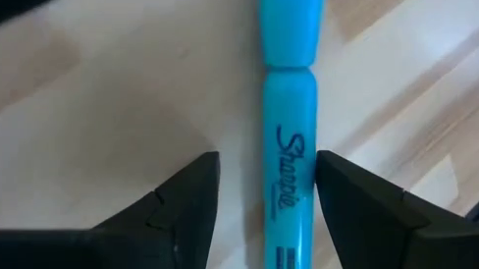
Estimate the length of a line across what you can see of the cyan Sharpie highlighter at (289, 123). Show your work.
True size ~ 1.6 cm
Opposite edges: (262, 123), (316, 123)
Size in pixels = 316 - 262 = 54 px
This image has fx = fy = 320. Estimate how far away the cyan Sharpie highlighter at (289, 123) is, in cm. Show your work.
Distance = focal length * true size / size in pixels = 320 * 1.6 / 54 = 9.5 cm
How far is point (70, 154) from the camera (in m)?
0.09
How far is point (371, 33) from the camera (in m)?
0.11
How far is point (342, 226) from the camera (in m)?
0.09
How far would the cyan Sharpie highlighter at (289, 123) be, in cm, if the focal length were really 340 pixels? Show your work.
Distance = focal length * true size / size in pixels = 340 * 1.6 / 54 = 10.1 cm
